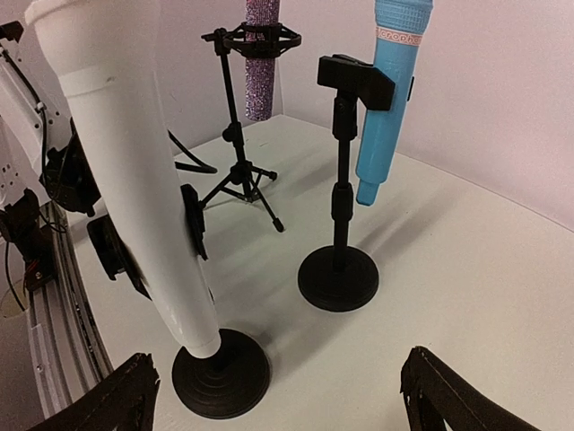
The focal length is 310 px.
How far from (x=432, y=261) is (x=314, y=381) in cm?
24.6

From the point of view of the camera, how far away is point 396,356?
0.31 meters

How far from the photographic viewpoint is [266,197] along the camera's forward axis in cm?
59.0

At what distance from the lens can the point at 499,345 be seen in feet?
0.95

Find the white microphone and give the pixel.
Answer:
(126, 162)

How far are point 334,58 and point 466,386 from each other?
0.849ft

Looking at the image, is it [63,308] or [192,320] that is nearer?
[192,320]

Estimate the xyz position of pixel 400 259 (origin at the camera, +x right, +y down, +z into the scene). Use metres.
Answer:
(0.175, 0.064, 0.426)

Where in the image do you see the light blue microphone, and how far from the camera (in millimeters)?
(381, 135), 247 millimeters

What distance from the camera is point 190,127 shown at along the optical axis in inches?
31.79

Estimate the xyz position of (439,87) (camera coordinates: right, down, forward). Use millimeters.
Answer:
(338, -273, 558)

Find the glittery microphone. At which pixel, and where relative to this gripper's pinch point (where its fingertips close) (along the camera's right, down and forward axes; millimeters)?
[260, 82], offset (-26, -226, 283)

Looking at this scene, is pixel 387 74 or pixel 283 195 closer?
pixel 387 74

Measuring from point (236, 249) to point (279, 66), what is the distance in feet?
2.23

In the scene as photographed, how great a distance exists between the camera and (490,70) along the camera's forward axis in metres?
0.45

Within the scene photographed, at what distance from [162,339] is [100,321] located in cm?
11.3

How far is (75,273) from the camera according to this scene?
0.46m

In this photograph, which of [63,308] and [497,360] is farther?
[63,308]

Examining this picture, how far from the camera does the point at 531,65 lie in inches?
14.98

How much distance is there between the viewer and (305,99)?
892 millimetres
